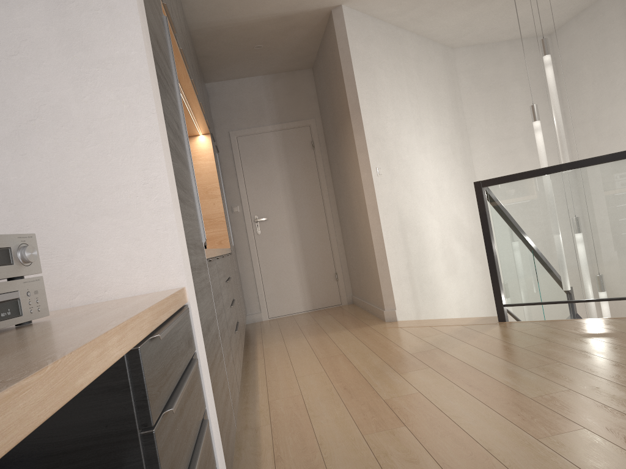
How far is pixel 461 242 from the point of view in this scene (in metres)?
5.75

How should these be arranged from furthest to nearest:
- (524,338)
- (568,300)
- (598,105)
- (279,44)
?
1. (598,105)
2. (279,44)
3. (568,300)
4. (524,338)

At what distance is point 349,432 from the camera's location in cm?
224

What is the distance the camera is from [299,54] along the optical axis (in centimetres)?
558

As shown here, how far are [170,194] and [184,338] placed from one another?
0.39m

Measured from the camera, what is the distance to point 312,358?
3722 millimetres

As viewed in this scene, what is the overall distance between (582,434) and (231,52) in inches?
177

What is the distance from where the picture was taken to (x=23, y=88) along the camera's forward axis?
140 centimetres

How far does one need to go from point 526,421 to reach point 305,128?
458cm

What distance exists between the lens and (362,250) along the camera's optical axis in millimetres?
5101

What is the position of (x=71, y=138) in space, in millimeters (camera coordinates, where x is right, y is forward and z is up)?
(-627, 1410, 250)

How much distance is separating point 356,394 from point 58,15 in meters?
2.10

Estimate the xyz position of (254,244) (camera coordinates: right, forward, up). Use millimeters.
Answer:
(-646, 6003, -112)

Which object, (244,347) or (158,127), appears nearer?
(158,127)

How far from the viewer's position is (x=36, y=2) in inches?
55.4

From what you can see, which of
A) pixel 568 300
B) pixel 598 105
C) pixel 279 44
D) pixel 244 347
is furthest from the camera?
pixel 598 105

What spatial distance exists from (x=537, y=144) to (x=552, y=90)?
0.45m

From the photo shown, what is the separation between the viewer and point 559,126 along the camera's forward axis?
4.42 metres

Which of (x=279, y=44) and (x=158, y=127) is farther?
(x=279, y=44)

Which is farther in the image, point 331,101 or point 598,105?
point 598,105

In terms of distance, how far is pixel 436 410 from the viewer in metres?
2.31

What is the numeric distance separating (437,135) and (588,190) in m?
2.43

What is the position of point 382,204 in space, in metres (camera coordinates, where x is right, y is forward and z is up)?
(0.60, 4.61, 0.26)
